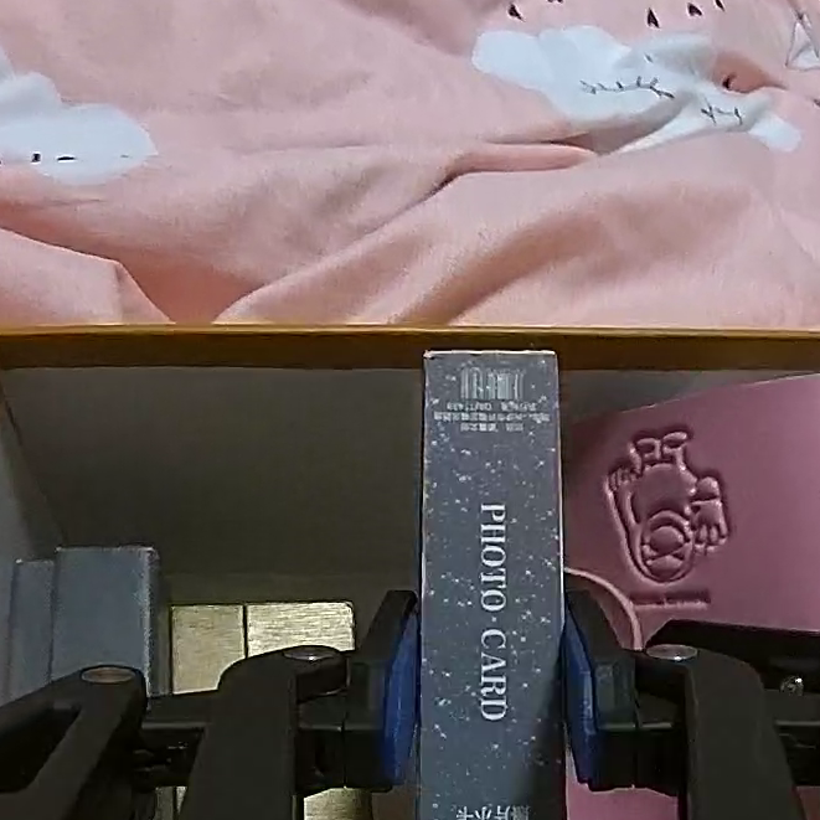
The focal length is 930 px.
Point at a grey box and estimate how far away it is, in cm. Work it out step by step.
Position in the image: (488, 744)
Opposite edges: (421, 609), (562, 609)
Apparent span = 562 - 421 = 141 px
Actual span ~ 2.1 cm
Depth = focal length * actual span / apparent span = 930 * 2.1 / 141 = 13.9 cm
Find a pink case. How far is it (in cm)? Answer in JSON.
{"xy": [722, 504], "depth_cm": 18.9}
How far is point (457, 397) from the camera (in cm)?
15.0
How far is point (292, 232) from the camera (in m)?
0.345
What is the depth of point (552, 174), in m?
0.397
